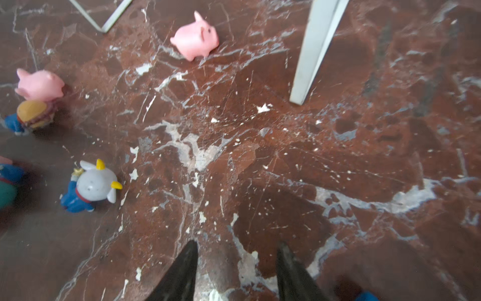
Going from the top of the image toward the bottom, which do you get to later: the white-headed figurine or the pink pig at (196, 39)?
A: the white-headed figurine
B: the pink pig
A: the white-headed figurine
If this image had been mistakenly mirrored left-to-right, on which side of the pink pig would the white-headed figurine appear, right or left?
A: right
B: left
A: right
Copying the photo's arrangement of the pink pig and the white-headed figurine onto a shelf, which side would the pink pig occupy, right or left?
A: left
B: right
B: right
